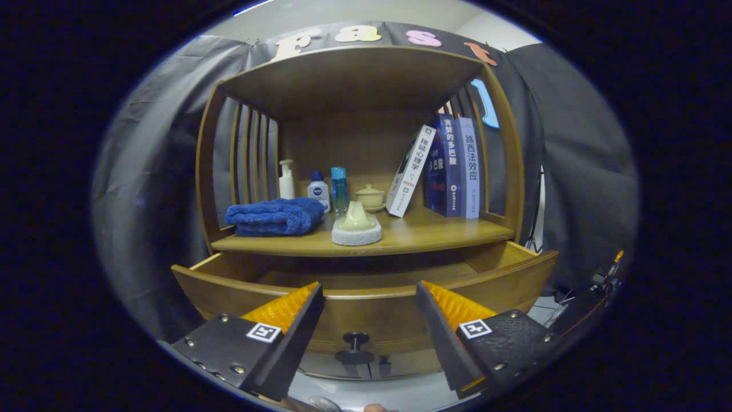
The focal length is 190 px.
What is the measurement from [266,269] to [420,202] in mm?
491

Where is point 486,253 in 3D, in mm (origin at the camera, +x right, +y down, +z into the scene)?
(219, 87, 301)

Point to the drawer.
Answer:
(366, 312)

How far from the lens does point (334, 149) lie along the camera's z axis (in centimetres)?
55.6

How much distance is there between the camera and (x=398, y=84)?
347mm

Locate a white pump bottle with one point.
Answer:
(286, 180)

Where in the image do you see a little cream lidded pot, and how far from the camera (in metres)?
[370,196], 0.472 metres

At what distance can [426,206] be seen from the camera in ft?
1.731

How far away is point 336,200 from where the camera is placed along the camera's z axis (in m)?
0.506

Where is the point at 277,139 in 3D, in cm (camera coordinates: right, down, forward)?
(-30.9, -28.2, 51.7)

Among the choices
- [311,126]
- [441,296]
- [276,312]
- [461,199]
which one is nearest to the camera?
[276,312]

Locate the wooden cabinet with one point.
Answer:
[206,171]

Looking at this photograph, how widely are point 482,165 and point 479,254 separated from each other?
0.685 feet

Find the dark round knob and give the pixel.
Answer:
(355,343)

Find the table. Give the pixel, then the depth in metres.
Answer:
[434,232], 0.293 metres

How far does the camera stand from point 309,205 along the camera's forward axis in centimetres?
35.4

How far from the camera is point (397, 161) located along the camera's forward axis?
1.853 feet

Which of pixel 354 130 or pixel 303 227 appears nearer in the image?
pixel 303 227

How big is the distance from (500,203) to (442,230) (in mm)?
142

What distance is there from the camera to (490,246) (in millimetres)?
288

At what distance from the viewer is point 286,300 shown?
10.6 cm

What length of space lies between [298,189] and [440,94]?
548 millimetres

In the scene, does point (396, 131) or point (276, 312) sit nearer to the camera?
point (276, 312)
